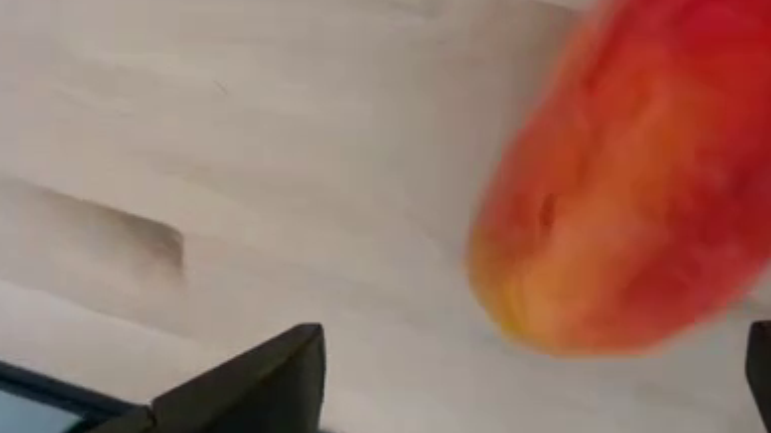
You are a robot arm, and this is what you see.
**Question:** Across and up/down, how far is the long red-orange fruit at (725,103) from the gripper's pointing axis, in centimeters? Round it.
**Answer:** 3 centimeters right, 4 centimeters up

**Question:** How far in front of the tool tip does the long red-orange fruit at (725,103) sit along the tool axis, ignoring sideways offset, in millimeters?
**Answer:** Roughly 6 millimeters

